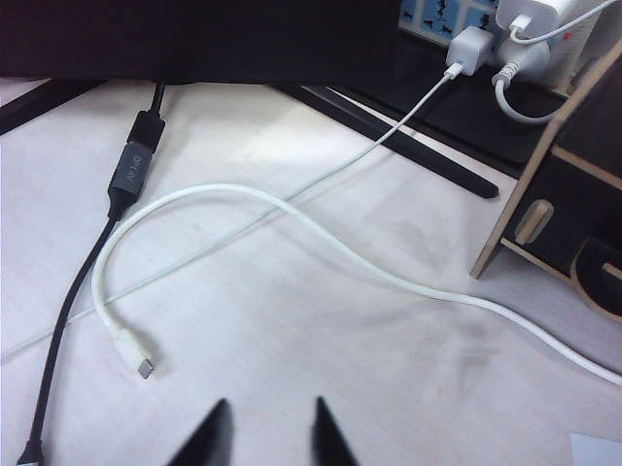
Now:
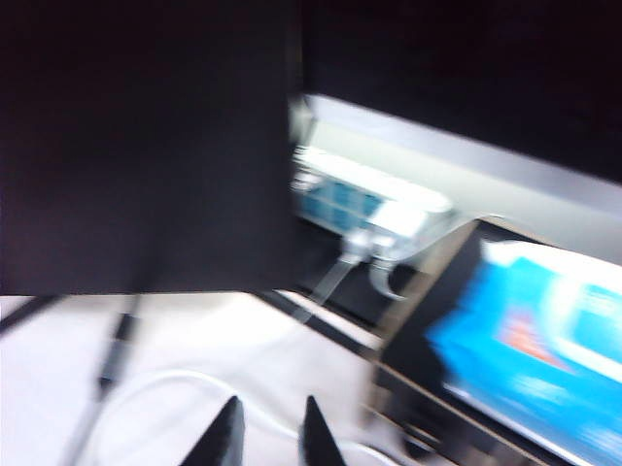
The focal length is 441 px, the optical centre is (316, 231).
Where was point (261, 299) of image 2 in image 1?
[325, 115]
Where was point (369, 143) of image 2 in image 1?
out of view
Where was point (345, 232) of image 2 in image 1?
[444, 36]
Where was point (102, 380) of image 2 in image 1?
[117, 191]
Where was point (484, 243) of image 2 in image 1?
out of view
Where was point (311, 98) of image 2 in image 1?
out of view
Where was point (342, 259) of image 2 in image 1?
[437, 69]
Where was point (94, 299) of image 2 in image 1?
[108, 102]
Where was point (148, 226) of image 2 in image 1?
out of view
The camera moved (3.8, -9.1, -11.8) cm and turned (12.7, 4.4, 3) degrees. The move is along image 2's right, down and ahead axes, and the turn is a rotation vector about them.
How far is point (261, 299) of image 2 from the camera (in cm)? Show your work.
In image 1: (325, 115)
Lens distortion: small
Corrected for the turn = (325, 115) rotated by (-12.7, -4.4, -3) degrees = (288, 216)
Parallax in y = 216 - 299 = -83 px
Pixels from centre = 216 - 231 = -15 px
Depth = (focal length * move down - pixels from centre * move ahead) / parallax = (441 * (-9.1) - (-15) * (-11.8)) / (-83) = (-4013.1 - 177) / (-83) = -4190.1 / (-83) = 50.5 cm
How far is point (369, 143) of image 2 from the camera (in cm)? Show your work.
In image 1: out of view, so can't triangulate
Depth by eye ≈ 49.9 cm
